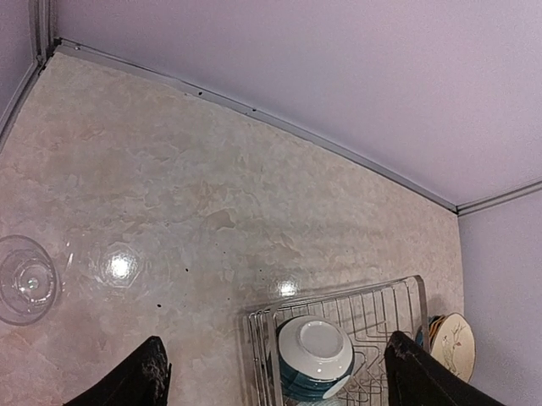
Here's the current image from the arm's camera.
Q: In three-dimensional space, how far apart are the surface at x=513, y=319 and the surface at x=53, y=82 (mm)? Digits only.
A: 1194
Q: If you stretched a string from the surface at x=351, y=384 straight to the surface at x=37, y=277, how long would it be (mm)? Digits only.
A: 512
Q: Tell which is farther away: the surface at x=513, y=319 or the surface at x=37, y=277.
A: surface at x=513, y=319
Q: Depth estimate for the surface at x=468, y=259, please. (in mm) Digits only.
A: 832
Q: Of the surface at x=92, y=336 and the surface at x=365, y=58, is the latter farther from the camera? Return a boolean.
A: True
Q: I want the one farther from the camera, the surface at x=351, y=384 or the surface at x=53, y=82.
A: surface at x=351, y=384
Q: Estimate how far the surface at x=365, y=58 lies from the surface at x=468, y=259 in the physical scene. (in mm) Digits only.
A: 784
